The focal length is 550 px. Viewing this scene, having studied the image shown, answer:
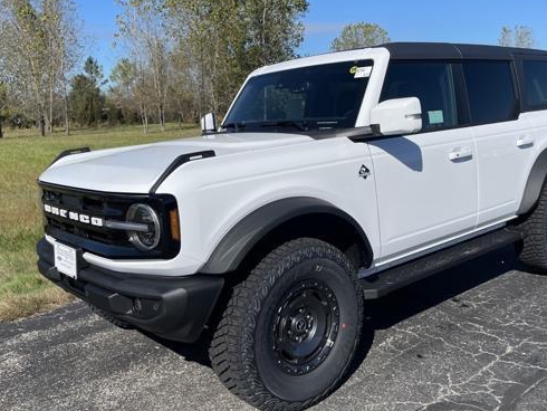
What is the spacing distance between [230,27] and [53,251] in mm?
21447

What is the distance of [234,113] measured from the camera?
445 cm

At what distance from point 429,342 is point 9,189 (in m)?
10.9

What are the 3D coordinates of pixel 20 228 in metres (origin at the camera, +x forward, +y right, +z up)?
(7.47, -3.36, -0.30)

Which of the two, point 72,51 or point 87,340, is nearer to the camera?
point 87,340

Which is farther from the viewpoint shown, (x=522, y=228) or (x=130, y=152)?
(x=522, y=228)

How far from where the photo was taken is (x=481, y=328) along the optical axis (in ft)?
12.7

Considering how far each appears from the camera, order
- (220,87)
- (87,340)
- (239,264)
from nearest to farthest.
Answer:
(239,264), (87,340), (220,87)

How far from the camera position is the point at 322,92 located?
3.72 metres

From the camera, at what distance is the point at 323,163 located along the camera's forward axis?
304cm

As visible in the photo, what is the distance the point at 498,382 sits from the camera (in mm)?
3103

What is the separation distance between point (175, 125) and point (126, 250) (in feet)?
182

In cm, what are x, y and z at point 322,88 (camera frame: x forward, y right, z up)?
(373, 33, 80)

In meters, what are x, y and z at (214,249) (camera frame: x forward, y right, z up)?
(2.63, -0.28, -0.21)

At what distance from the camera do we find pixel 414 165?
350 cm

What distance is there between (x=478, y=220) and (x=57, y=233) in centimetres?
296

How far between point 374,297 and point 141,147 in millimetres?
1772

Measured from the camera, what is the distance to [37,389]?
329 centimetres

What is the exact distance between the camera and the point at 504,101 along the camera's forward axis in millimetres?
4444

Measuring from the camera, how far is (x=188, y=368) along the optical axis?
11.4 ft

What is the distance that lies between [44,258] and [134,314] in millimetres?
1103

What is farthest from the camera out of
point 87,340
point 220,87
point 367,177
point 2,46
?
point 2,46
